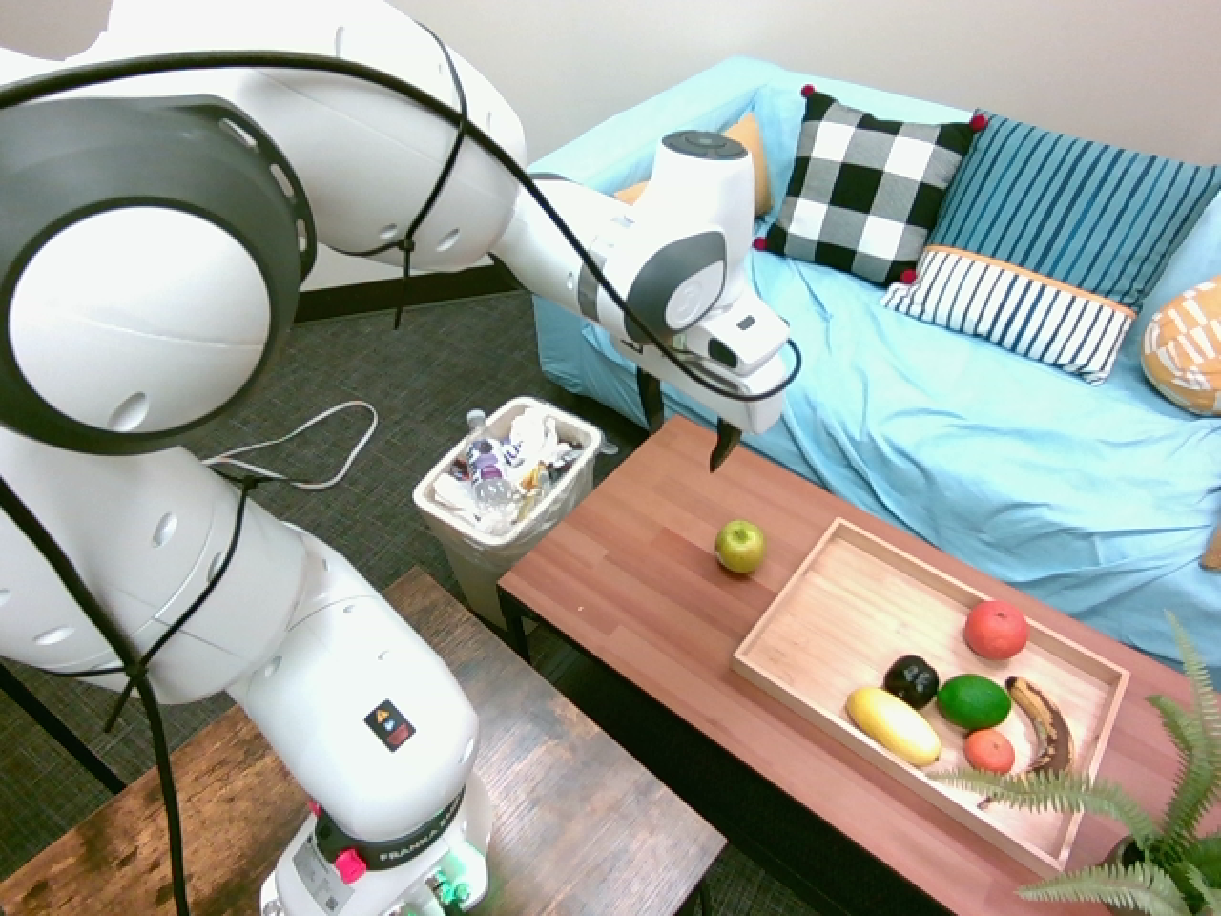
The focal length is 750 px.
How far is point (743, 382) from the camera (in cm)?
68.5
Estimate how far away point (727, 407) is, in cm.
72.5
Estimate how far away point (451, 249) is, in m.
0.385
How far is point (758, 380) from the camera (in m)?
0.672
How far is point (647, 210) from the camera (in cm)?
56.7
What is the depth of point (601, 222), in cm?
57.3
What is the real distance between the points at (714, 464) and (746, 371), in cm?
16.7
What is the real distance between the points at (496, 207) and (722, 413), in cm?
41.7
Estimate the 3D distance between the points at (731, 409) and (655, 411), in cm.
13.0
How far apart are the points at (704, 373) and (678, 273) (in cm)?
18.3
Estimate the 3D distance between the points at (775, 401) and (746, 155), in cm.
22.3
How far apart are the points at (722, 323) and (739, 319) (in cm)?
1.8
